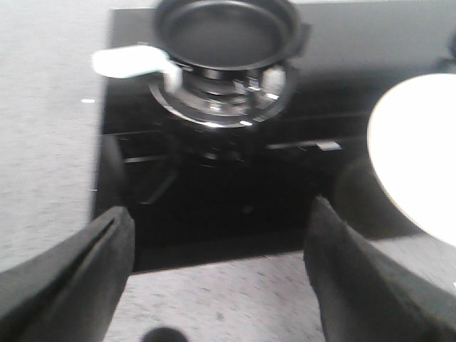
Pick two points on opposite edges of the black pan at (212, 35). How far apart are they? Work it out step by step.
True size: about 15.1 cm
Opposite edges: (157, 35), (302, 35)
Size in pixels = 302 - 157 = 145 px
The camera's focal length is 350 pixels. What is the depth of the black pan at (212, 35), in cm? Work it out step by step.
Distance from the camera = focal length * true size / size in pixels = 350 * 15.1 / 145 = 36.4 cm
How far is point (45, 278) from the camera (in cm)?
6.9
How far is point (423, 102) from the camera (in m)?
0.352
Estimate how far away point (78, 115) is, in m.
0.403
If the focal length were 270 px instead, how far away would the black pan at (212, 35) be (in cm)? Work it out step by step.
Distance from the camera = focal length * true size / size in pixels = 270 * 15.1 / 145 = 28.1 cm
